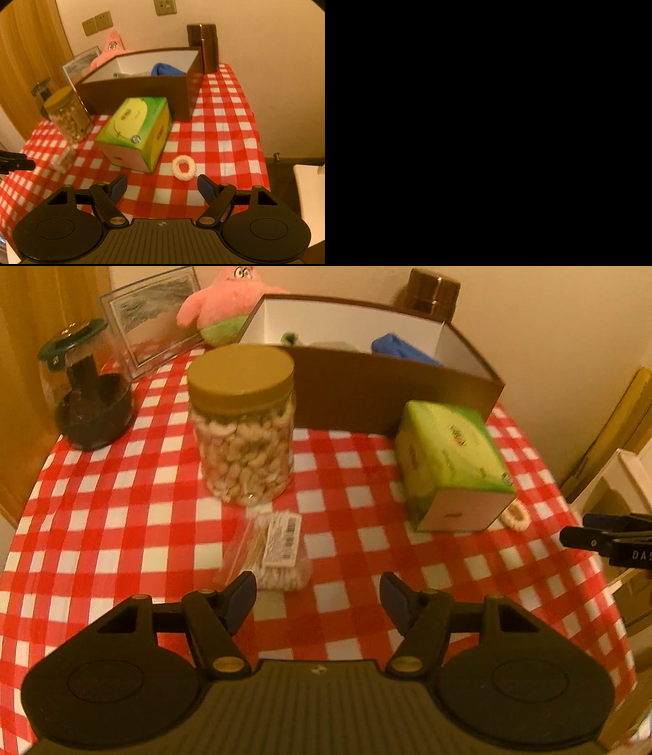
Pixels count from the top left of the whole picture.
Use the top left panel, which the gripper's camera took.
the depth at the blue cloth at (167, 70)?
I'd estimate 41.7 centimetres.
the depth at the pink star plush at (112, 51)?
I'd estimate 54.6 centimetres.
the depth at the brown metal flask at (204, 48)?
I'd estimate 45.6 centimetres.
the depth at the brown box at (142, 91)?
I'd estimate 32.6 centimetres.
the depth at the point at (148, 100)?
I'd estimate 29.4 centimetres.
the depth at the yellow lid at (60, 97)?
I'd estimate 30.0 centimetres.
